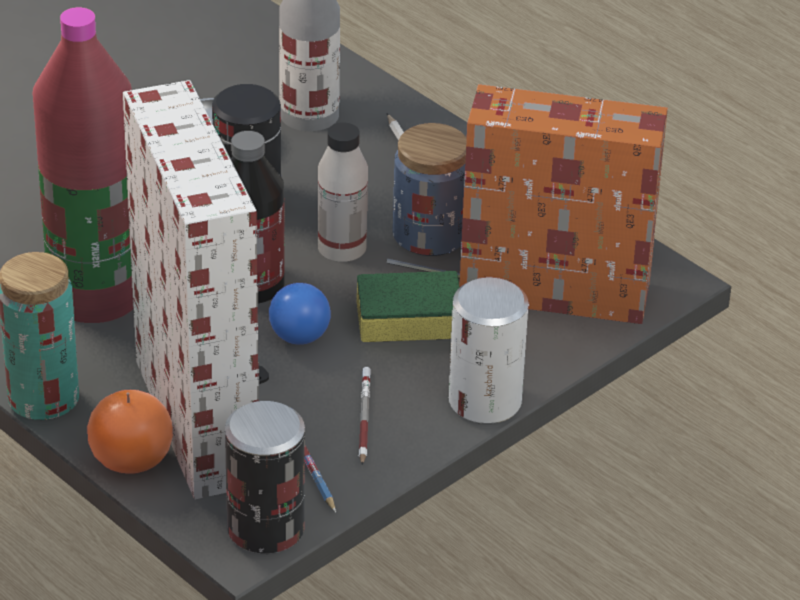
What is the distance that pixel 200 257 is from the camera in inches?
85.57

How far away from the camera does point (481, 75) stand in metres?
4.197

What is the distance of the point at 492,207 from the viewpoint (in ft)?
8.144

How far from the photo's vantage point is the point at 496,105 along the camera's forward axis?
2.450 meters

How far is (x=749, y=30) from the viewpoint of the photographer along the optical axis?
431.3cm

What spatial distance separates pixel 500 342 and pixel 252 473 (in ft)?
0.885

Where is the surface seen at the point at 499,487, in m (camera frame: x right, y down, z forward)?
(0.128, 0.241, 3.473)

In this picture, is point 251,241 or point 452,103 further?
point 452,103

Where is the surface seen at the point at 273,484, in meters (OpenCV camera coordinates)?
(-0.105, 0.153, 2.233)

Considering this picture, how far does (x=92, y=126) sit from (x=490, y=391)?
0.422 metres

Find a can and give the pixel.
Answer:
(488,350)

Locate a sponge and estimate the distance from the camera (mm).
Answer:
(406,305), 2497 mm

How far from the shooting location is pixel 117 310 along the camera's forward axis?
2520mm

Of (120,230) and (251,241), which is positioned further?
(120,230)

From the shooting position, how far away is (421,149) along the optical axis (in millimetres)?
2553

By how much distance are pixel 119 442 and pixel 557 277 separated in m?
0.460

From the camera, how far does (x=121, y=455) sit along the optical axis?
2.322 meters

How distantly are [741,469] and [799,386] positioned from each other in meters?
0.192

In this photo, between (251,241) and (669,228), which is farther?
(669,228)
